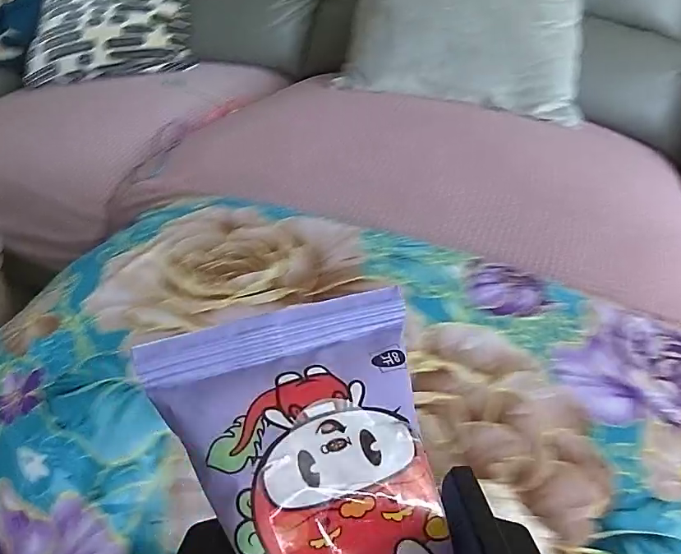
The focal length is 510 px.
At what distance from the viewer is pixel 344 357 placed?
10.7 cm

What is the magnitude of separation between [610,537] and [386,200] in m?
0.38

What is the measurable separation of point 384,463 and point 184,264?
347mm

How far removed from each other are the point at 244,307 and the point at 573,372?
244 millimetres

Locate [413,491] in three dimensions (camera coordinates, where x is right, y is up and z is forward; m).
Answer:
(0.015, -0.042, 0.093)

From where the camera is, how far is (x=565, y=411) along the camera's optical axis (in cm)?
30.2

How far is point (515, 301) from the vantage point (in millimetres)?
387

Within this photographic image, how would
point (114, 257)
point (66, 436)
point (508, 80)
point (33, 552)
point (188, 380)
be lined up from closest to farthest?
point (188, 380)
point (33, 552)
point (66, 436)
point (114, 257)
point (508, 80)

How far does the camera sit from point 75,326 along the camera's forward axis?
346mm

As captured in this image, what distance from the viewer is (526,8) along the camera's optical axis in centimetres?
73.2

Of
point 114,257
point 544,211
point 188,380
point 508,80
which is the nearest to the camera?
point 188,380

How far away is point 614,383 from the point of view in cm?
32.1

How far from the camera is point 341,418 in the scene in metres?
0.10

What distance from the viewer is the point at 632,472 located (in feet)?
0.86

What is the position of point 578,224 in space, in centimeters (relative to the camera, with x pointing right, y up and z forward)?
(25.0, 6.2, 49.3)

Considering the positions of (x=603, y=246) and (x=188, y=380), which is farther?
(x=603, y=246)

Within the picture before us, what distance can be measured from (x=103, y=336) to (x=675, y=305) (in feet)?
1.65

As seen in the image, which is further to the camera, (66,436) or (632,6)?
(632,6)

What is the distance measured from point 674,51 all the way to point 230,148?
84.0 centimetres

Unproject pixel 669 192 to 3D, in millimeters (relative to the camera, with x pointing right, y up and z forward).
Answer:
(474, 140, 617)

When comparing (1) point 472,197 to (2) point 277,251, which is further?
(1) point 472,197

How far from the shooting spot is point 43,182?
2.276 ft

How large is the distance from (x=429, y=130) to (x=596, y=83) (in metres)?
0.39
